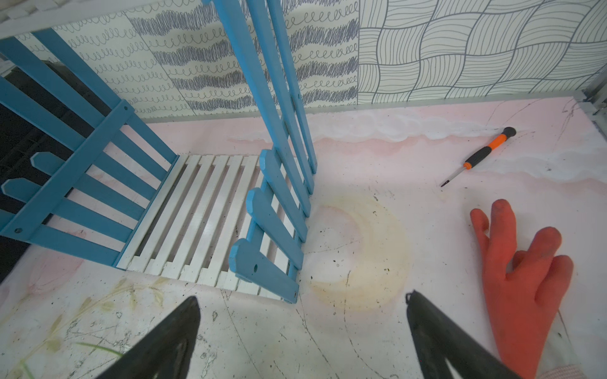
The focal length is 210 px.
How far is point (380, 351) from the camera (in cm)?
22.8
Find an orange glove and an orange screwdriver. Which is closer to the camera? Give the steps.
Orange glove: at (525, 292), depth ≈ 20.6 cm
Orange screwdriver: at (479, 155), depth ≈ 30.8 cm
Comparison: 20.6 < 30.8
Closer: orange glove
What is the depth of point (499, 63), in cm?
35.1
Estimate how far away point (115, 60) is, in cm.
45.8
